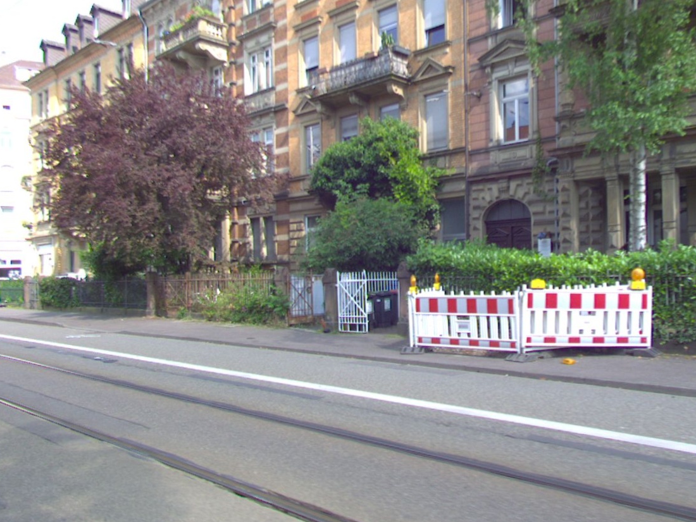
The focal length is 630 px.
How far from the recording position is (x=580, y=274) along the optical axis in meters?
11.0

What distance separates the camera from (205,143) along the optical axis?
69.8ft

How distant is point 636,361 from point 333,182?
1426cm

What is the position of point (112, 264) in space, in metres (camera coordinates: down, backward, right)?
(0.11, -24.90, -8.83)

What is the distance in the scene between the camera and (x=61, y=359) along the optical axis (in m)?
12.4

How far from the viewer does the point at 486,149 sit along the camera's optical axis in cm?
1949

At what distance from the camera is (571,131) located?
50.6 ft

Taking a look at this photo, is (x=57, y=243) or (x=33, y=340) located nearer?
(x=33, y=340)

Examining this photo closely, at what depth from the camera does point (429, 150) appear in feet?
70.5

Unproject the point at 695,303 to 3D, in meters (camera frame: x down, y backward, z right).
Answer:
(0.66, -9.59, 5.56)

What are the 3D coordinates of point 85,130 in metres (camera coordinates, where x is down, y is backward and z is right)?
(-4.28, -22.41, -8.78)

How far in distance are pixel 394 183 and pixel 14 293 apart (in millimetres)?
23927

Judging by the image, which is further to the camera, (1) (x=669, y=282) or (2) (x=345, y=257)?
(2) (x=345, y=257)

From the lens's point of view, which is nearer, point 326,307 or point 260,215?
point 326,307

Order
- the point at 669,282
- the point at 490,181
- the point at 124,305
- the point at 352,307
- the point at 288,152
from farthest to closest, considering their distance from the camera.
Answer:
the point at 288,152, the point at 124,305, the point at 490,181, the point at 352,307, the point at 669,282

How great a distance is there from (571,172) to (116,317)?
17.0 m

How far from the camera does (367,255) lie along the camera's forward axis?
1859cm

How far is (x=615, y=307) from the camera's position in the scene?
9890mm

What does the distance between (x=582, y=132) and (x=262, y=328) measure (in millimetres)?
9677

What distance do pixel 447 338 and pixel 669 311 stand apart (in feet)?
12.2

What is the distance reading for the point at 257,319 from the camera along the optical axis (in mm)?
18079

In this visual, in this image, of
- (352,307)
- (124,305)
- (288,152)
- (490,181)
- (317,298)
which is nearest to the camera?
(352,307)

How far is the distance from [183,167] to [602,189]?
13.6 m
